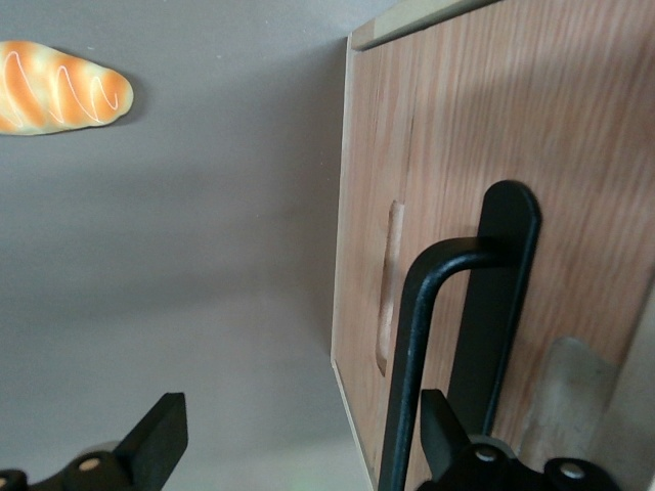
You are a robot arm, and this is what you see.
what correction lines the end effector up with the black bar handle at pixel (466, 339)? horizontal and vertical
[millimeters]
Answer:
Right 68 mm, up 16 mm.
